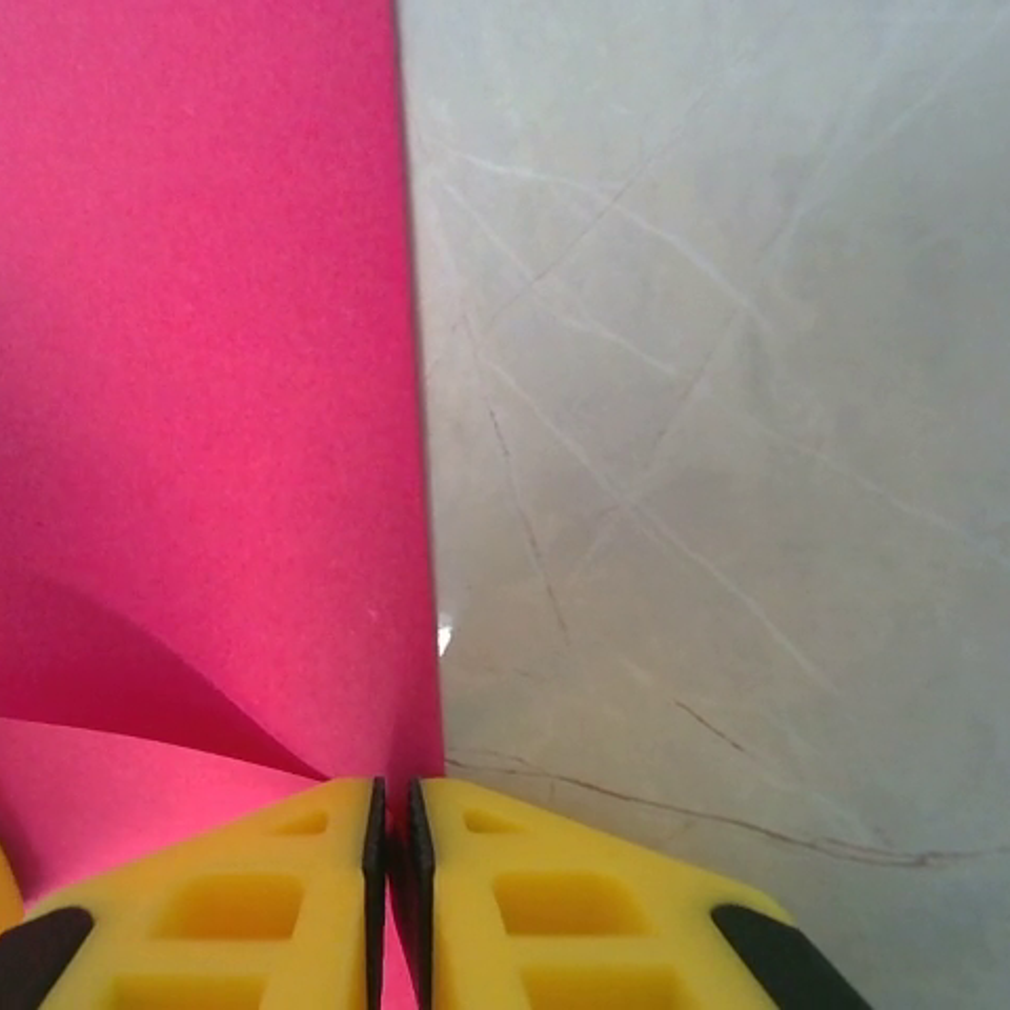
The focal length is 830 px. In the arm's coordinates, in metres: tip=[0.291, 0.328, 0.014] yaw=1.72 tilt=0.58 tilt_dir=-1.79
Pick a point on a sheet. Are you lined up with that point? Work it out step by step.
Sheet: pixel (123, 358)
Where the gripper would land: (406, 809)
Offset right in the image ~ -0.039 m
Offset up in the image ~ 0.050 m
Image right, in the arm's axes = (cos(yaw), sin(yaw)) = (cos(1.72), sin(1.72)) = (-0.149, 0.989)
Image up, in the arm's axes = (-sin(yaw), cos(yaw)) = (-0.989, -0.149)
Move = offset right * image right + offset up * image up = -0.039 * (-0.149, 0.989) + 0.050 * (-0.989, -0.149) = (-0.044, -0.046) m
Target = tip + move = (0.291, 0.328) + (-0.044, -0.046) = (0.247, 0.282) m
Distance to move = sqrt((-0.044)**2 + (-0.046)**2) = 0.064 m
Lined up (within 0.02 m)? 0.064 >= 0.02, so no
